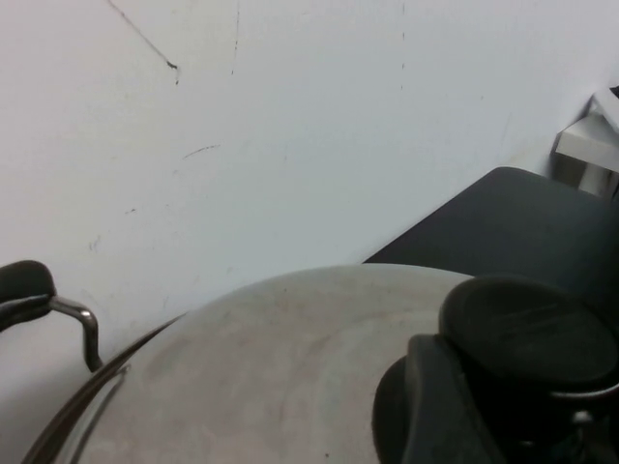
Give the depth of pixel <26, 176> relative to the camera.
Close to 239 mm.
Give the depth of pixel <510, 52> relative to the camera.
Close to 513 mm.
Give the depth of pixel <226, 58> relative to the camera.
Close to 283 mm.
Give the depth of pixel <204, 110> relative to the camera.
Close to 288 mm.
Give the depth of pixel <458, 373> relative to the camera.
Close to 96 mm.
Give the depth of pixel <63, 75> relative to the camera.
Close to 229 mm.
